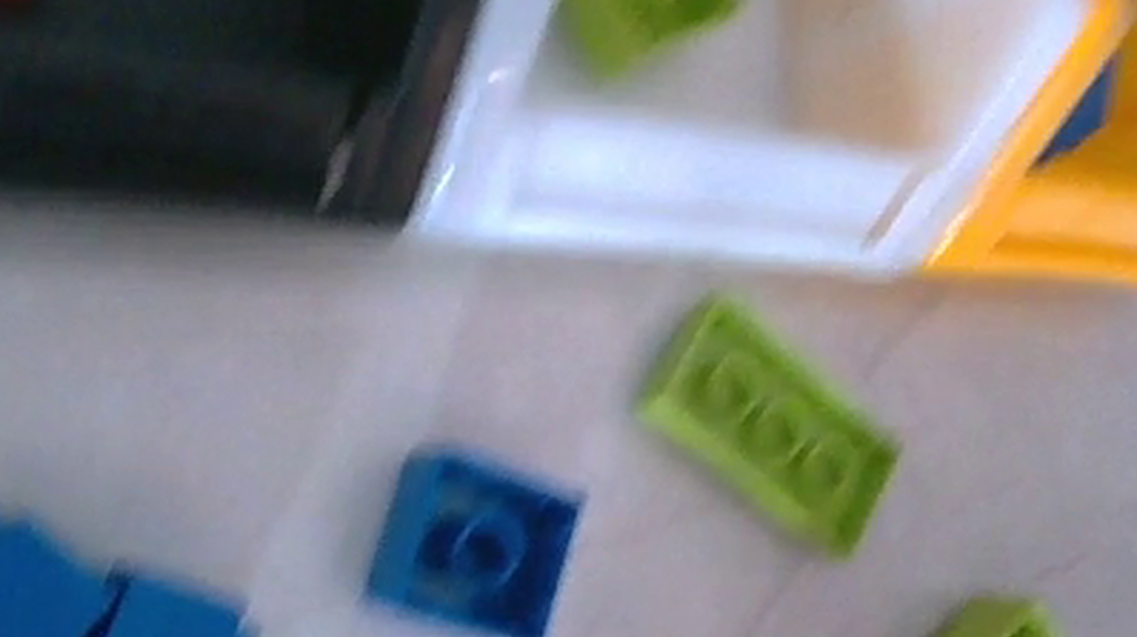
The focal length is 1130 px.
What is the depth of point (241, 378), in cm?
21.5
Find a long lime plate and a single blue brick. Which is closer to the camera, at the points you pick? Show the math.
Long lime plate: at (767, 421), depth ≈ 26.0 cm
Single blue brick: at (475, 547), depth ≈ 21.3 cm
Comparison: 21.3 < 26.0
Closer to the camera: single blue brick
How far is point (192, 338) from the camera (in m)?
0.21
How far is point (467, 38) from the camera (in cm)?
17.5
